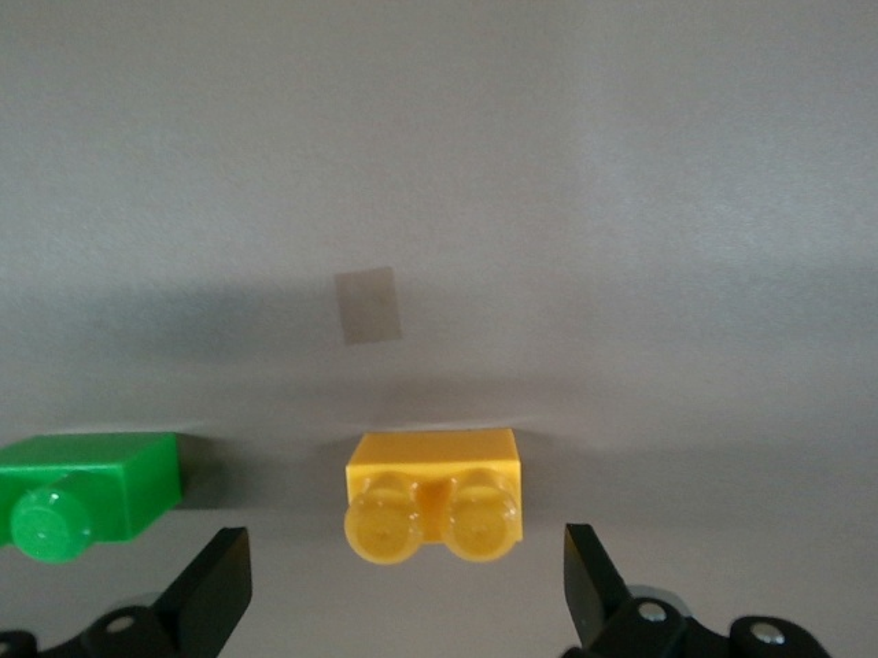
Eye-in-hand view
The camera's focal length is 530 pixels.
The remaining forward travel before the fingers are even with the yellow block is 3 cm.
